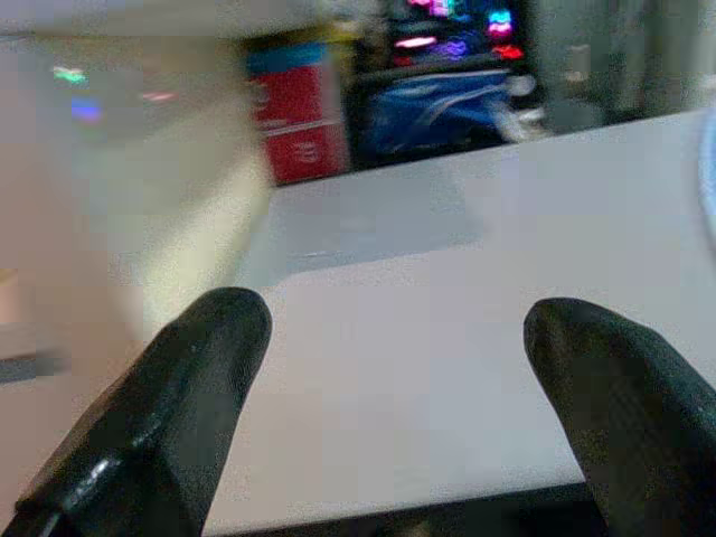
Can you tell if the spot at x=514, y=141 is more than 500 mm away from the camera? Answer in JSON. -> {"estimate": true}
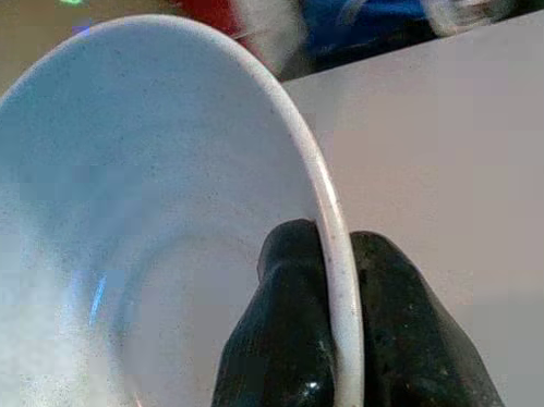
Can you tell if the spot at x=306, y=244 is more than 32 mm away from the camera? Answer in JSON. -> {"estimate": true}
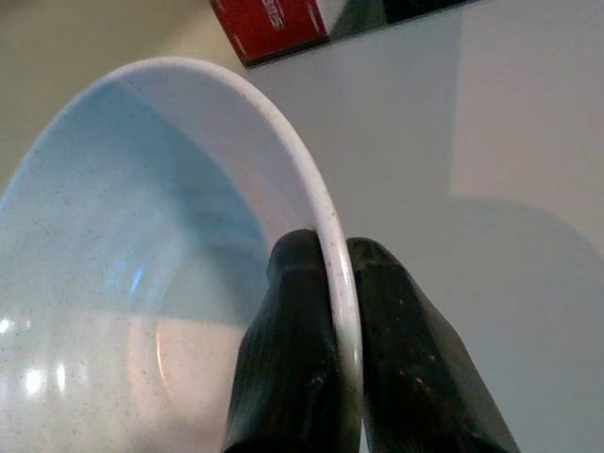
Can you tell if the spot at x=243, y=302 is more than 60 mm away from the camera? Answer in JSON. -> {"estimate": true}
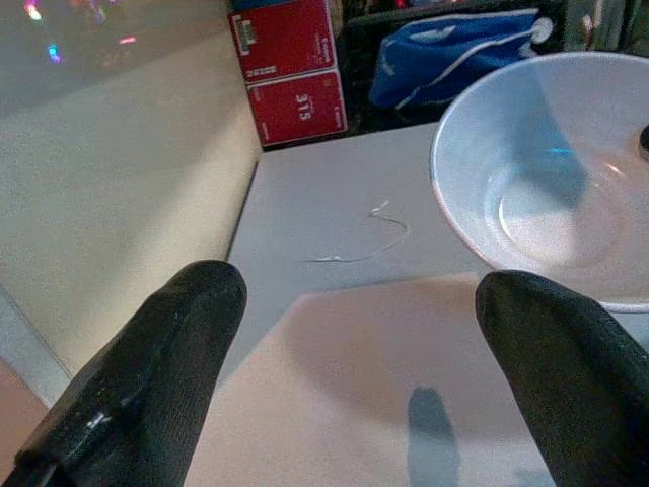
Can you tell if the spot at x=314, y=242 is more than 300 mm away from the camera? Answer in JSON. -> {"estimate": true}
